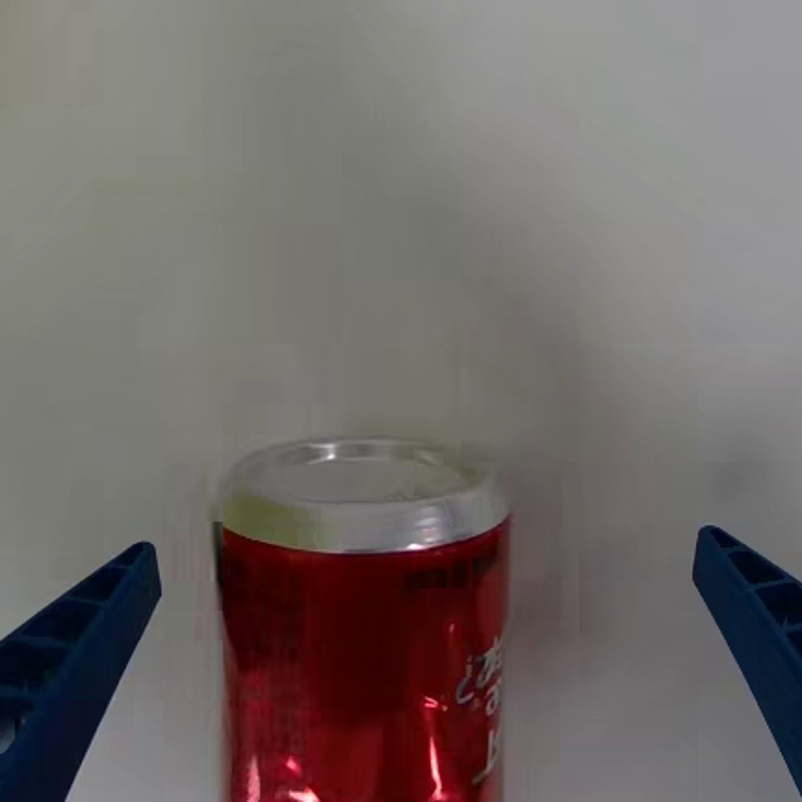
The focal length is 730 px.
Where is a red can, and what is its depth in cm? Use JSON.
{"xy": [366, 698], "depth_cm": 10.8}
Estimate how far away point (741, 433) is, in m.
0.149
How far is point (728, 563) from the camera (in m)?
0.134
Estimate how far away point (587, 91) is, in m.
0.145
